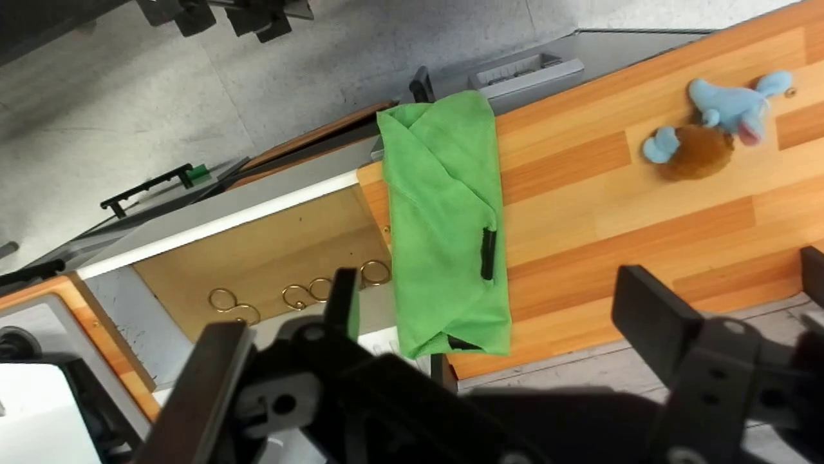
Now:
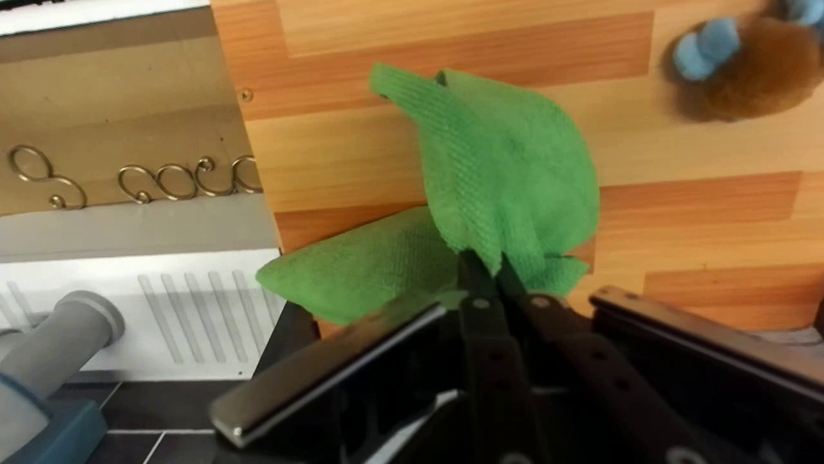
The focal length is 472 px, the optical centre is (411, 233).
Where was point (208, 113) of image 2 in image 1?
[341, 238]
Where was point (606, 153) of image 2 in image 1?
[621, 212]
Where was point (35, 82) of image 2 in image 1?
[224, 246]
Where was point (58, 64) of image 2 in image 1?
[239, 230]
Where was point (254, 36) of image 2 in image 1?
[388, 195]
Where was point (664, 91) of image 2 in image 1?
[646, 169]
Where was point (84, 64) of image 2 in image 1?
[256, 226]
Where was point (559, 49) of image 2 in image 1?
[574, 161]
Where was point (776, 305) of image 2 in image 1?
[770, 282]
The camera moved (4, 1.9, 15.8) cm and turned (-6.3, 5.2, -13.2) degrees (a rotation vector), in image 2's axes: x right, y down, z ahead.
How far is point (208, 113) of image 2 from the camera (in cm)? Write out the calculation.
Same point in image 1: (341, 238)
Lens distortion: small
Without the rotation = (341, 238) rotated by (6.3, -5.2, 13.2) degrees = (303, 164)
Disparity in x = 303 - 208 = 95 px
Pixels from centre = 303 - 411 = -108 px
Depth = (focal length * move right - pixels from centre * move ahead) / disparity = (472 * 4 - (-108) * 15.8) / 95 = (1888 - (-1706.4)) / 95 = 3594.4 / 95 = 37.8 cm
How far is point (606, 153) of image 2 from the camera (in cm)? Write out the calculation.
Same point in image 1: (621, 212)
Lens distortion: small
Without the rotation = (621, 212) rotated by (6.3, -5.2, 13.2) degrees = (578, 204)
Disparity in y = 204 - 153 = 51 px
Pixels from centre = 204 - 233 = -29 px
Depth = (focal length * move down - pixels from centre * move ahead) / disparity = (472 * 1.9 - (-29) * 15.8) / 51 = (896.8 - (-458.2)) / 51 = 1355 / 51 = 26.6 cm
